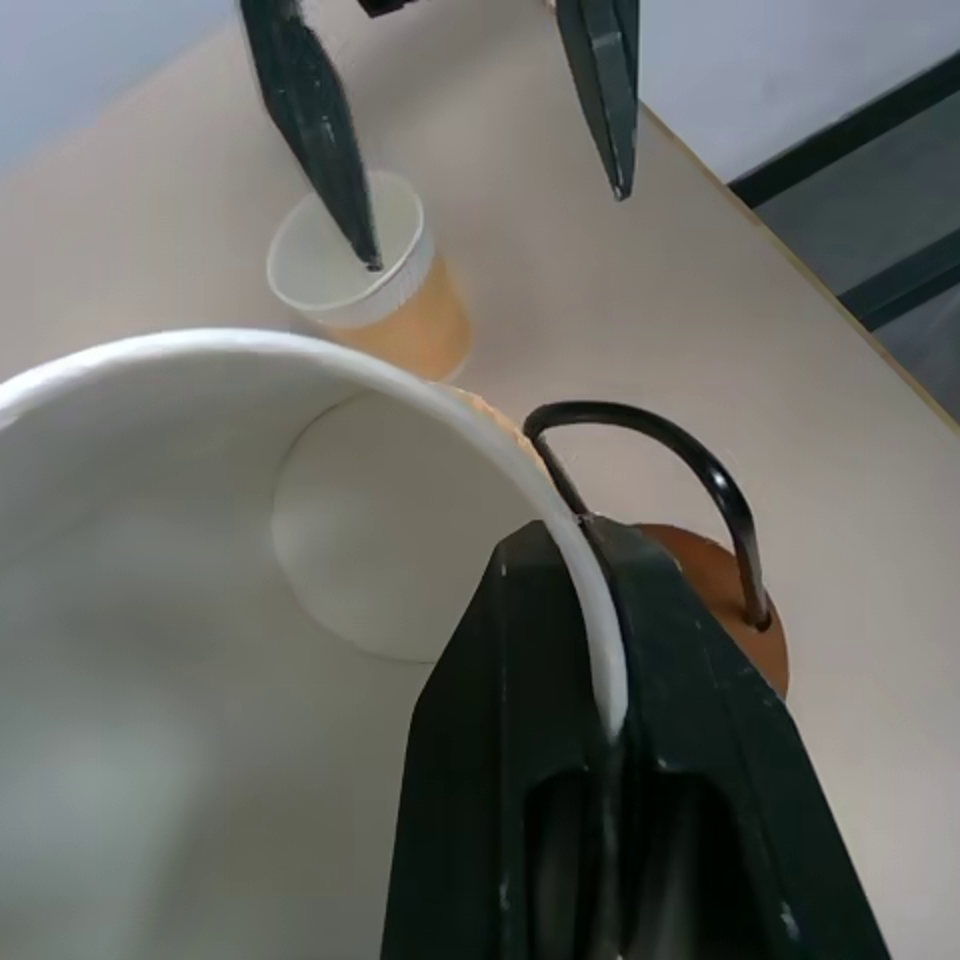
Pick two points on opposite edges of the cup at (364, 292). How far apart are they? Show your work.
Real size: about 6.0 cm
Edge pixels: (303, 317), (443, 262)
Size in the image = sqrt((443 - 303)^2 + (317 - 262)^2) = 150 px
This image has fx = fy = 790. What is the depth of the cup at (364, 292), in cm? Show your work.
Distance = focal length * real size / size in the image = 790 * 6.0 / 150 = 31.6 cm
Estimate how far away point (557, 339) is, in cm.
36.3
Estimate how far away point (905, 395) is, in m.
0.302
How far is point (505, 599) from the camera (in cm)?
6.9
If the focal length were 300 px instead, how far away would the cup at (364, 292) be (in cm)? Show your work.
Distance = focal length * real size / size in the image = 300 * 6.0 / 150 = 12.0 cm
